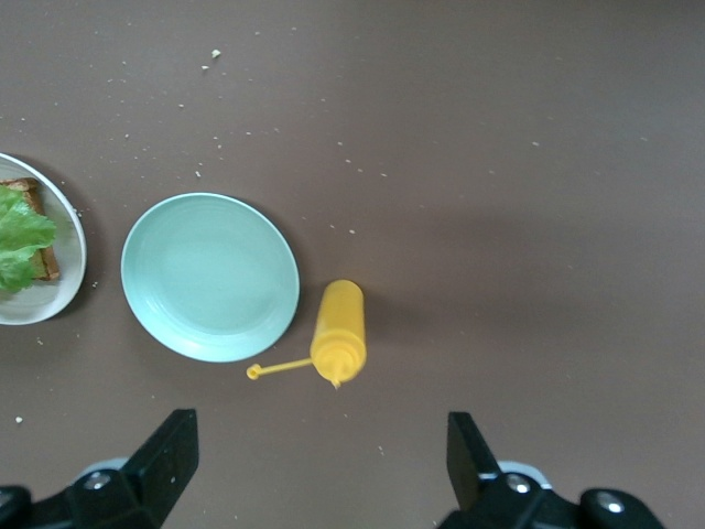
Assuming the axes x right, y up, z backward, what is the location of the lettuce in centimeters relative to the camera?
(-34.7, 3.7, -44.8)
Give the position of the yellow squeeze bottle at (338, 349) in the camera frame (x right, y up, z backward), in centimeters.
(-1.4, -7.2, -36.7)
